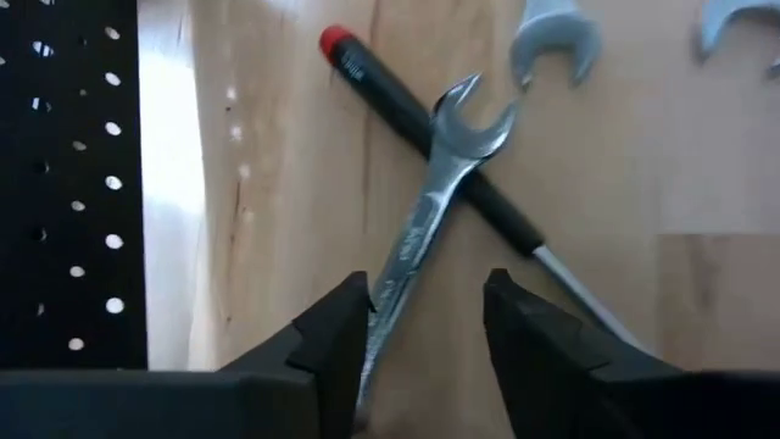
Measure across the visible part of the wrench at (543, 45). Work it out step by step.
Real size ≈ 2.6 cm
Endpoints: (512, 45), (600, 45)
Size in the image = 600 − 512 = 88 px
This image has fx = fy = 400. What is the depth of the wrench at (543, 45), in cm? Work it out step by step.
Distance from the camera = focal length × real size ÷ size in the image = 400 × 2.6 ÷ 88 = 11.8 cm
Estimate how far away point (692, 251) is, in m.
0.098
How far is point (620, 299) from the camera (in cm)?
10.3
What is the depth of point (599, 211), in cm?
10.9
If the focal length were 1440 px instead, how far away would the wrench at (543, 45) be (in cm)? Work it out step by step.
Distance from the camera = focal length × real size ÷ size in the image = 1440 × 2.6 ÷ 88 = 42.5 cm
